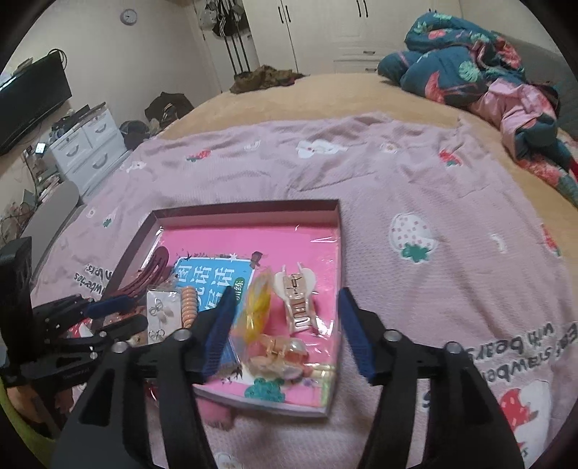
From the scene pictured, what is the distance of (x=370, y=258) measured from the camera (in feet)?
0.742

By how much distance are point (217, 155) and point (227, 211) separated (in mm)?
238

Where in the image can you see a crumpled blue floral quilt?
(462, 54)

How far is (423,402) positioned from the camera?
12.2cm

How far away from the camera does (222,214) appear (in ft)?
1.005

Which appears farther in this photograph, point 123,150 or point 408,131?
point 123,150

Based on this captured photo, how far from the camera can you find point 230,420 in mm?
147

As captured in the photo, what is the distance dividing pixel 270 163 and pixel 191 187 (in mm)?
158

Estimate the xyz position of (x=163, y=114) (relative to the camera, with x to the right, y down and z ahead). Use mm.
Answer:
(-1200, -1185, 1666)

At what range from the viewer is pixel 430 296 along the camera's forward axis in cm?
18.1

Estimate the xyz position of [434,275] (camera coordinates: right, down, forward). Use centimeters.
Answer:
(15.3, 4.0, 19.2)

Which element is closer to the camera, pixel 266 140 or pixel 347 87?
pixel 266 140

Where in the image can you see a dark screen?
[33, 97]

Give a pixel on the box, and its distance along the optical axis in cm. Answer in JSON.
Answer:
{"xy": [253, 207], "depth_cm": 29.1}

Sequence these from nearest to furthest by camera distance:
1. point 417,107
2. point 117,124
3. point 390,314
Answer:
point 390,314, point 417,107, point 117,124

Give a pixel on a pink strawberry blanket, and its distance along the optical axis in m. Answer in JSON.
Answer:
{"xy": [415, 188], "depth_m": 0.280}

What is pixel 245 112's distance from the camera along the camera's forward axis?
29.42 inches

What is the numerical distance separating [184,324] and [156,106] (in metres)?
2.360

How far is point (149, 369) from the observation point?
6.0 centimetres

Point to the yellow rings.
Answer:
(258,307)

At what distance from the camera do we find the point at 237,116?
729 millimetres

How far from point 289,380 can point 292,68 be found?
8.605ft
